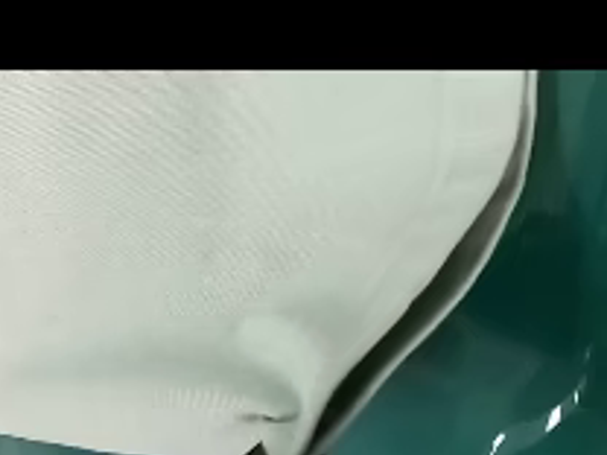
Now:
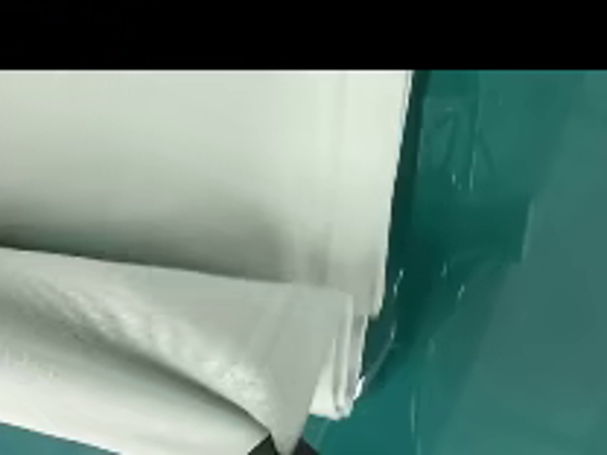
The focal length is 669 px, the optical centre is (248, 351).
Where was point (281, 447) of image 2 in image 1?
on the gripper
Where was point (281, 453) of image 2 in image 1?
on the gripper
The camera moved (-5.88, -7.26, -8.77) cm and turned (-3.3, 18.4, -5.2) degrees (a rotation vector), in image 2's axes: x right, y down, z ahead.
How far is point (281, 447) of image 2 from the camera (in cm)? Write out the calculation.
Match in image 1: it moves with the camera, so can't triangulate
Depth by eye ≈ 15.8 cm
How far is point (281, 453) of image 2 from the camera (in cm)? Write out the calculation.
Match in image 1: it moves with the camera, so can't triangulate
Depth by eye ≈ 15.3 cm
